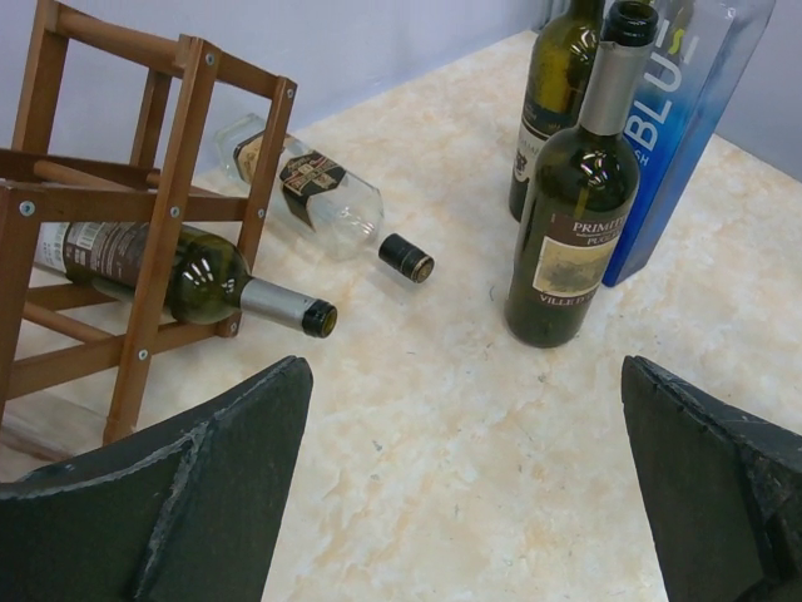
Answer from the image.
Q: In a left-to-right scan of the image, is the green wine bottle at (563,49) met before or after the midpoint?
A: after
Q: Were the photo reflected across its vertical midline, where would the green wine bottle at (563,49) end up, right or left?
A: left
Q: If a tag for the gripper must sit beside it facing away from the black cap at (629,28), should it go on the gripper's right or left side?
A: left
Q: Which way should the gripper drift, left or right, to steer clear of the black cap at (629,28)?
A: left
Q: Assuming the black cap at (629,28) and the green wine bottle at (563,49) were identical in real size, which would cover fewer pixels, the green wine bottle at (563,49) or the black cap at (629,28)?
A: the green wine bottle
